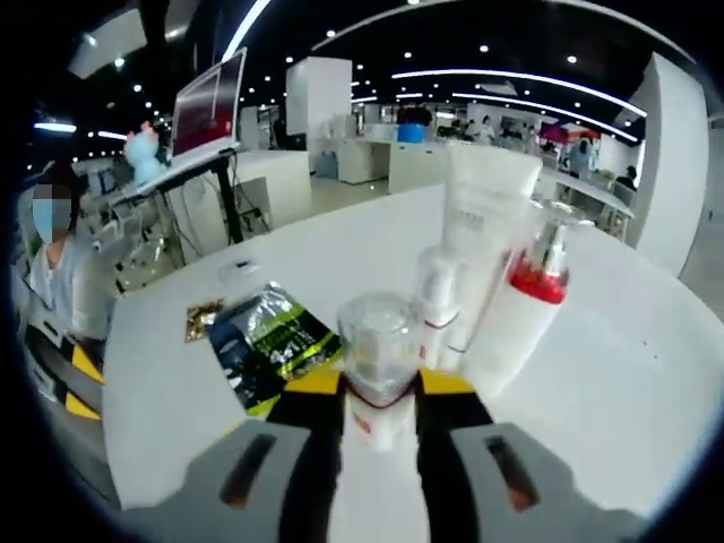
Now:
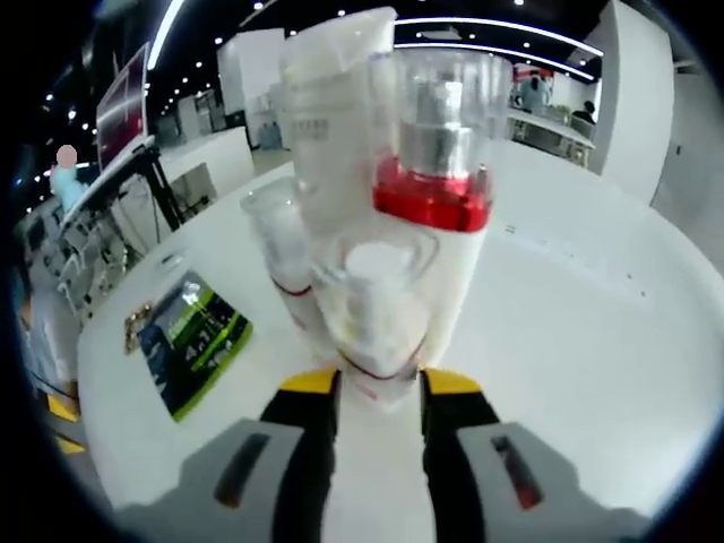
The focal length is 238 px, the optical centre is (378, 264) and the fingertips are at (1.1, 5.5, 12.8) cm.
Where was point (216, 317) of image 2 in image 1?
[308, 332]
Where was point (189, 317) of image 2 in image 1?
[275, 325]
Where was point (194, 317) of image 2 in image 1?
[280, 327]
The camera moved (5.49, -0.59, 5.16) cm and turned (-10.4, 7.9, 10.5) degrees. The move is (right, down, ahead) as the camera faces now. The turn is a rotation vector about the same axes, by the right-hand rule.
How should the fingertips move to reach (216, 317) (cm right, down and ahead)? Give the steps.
Match in image 1: (308, 332)
Lens distortion: too large to triangulate
Depth ≈ 17.9 cm
Right of the camera ≈ -15.0 cm
Down from the camera ≈ 4.9 cm
From the fingertips = (right, down, depth) - fingertips = (-15.0, 4.9, 17.9) - (1.1, 5.5, 12.8) = (-16.1, -0.6, 5.1) cm
Between the fingers? no
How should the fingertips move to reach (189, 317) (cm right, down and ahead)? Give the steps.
Match in image 1: (275, 325)
Lens distortion: too large to triangulate
Depth ≈ 17.8 cm
Right of the camera ≈ -19.0 cm
Down from the camera ≈ 5.3 cm
From the fingertips = (right, down, depth) - fingertips = (-19.0, 5.3, 17.8) - (1.1, 5.5, 12.8) = (-20.1, -0.2, 5.0) cm
Between the fingers? no
